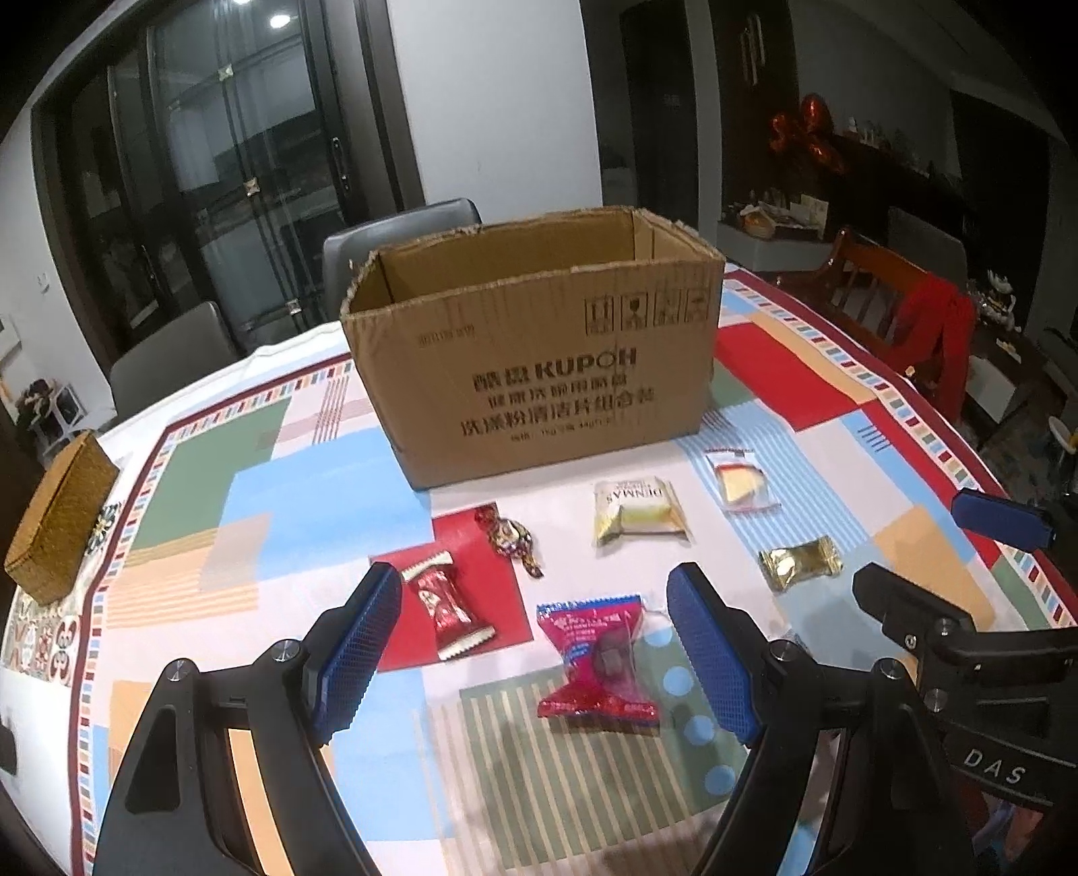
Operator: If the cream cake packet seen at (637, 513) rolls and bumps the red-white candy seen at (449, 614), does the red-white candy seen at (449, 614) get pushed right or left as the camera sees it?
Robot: left
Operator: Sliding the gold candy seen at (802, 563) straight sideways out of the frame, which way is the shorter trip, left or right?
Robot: right
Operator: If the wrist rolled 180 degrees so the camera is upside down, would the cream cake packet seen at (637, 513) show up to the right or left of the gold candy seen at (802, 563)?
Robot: right
